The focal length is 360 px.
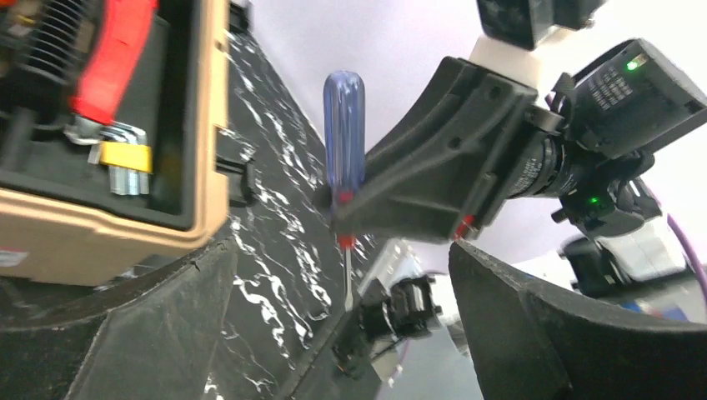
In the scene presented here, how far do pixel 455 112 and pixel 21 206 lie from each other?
9.41 inches

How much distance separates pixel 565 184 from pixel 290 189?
453 millimetres

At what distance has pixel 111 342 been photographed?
0.070m

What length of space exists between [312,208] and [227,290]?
0.517 meters

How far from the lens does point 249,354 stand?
1.440 ft

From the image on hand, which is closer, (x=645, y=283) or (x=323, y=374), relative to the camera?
(x=645, y=283)

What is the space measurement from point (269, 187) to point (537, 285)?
53.2 cm

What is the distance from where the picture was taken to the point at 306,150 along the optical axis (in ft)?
2.359

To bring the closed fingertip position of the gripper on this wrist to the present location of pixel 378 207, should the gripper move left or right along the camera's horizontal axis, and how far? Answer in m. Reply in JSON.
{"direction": "right", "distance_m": 0.020}

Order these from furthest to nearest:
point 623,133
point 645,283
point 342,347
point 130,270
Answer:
point 342,347
point 645,283
point 130,270
point 623,133

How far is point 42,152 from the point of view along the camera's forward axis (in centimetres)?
24.1

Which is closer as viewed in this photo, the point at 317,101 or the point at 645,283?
the point at 645,283

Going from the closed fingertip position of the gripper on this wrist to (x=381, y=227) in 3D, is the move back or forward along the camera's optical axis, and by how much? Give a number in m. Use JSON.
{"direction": "forward", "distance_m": 0.058}

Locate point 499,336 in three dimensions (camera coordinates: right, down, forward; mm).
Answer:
(43, 37, 101)

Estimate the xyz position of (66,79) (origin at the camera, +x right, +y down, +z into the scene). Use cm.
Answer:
(-17.7, -7.8, 22.5)

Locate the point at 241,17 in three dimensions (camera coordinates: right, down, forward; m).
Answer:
(-0.137, -0.242, 0.465)

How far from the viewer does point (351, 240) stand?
0.689 ft

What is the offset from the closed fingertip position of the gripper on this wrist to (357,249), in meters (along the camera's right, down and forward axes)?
(0.023, 0.073, 0.561)

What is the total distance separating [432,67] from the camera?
0.695m

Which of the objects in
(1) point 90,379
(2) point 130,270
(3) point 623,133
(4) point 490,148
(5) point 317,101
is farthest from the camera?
(5) point 317,101

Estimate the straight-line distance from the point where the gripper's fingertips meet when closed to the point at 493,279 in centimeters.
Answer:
6.4

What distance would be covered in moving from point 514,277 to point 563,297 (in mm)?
14

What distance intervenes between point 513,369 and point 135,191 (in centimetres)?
28.1

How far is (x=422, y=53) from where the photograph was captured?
693 mm

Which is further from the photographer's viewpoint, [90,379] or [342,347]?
[342,347]

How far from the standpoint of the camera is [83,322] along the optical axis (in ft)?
0.211

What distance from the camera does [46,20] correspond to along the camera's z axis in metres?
0.230
